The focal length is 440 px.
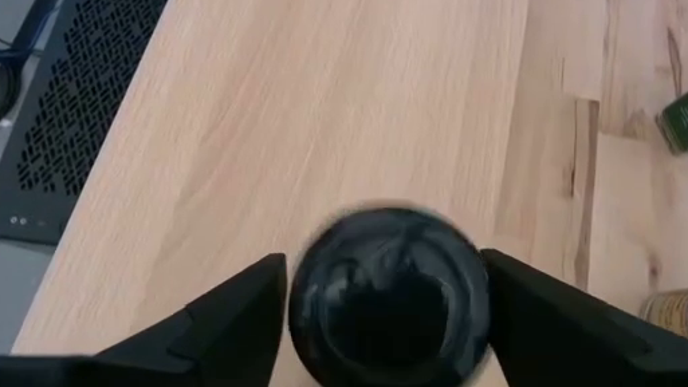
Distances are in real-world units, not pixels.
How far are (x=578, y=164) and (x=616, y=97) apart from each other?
0.257 feet

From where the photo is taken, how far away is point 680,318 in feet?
0.930

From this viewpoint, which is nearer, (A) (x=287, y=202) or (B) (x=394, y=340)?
(B) (x=394, y=340)

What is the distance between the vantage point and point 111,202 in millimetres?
208

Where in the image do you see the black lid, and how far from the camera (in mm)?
[319, 301], 88 mm

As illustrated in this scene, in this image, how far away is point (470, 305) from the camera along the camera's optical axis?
0.088 metres

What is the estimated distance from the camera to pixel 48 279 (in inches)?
7.80

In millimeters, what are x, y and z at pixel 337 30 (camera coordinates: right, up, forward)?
(-4, 88, 235)

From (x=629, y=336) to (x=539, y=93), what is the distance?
37.0 cm

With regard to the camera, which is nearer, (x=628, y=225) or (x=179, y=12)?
(x=179, y=12)

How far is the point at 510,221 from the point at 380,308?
294 mm

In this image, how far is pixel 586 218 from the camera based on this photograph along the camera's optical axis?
351 millimetres

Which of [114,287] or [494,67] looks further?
[494,67]

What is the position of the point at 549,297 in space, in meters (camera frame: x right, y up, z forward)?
(0.036, -0.018, 0.075)

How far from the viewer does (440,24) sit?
235 mm

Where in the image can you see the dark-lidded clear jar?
(388,304)

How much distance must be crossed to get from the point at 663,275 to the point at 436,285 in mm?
344

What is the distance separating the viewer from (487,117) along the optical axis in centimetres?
21.7

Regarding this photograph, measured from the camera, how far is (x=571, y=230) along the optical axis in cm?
34.8
